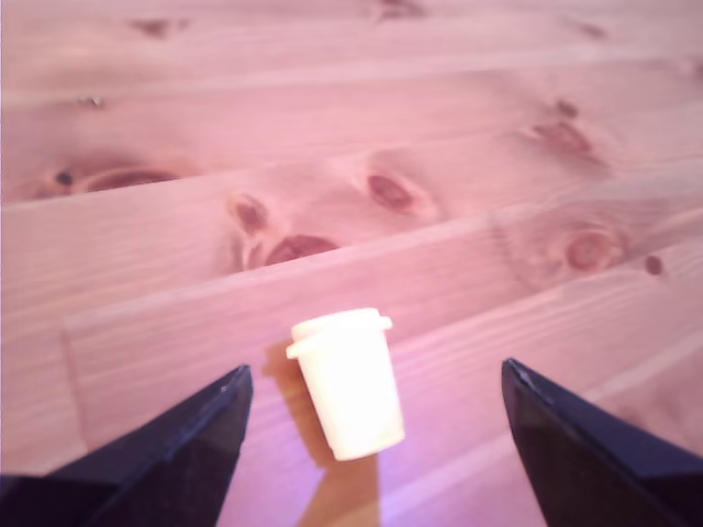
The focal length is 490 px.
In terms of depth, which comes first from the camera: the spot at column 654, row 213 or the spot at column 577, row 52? Pretty sure it's the spot at column 654, row 213.
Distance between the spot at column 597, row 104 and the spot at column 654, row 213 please Somewhere around 8.3 centimeters.
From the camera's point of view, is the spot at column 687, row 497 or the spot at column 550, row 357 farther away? It would be the spot at column 550, row 357.
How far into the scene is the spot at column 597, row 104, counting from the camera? About 31.9 centimeters from the camera.
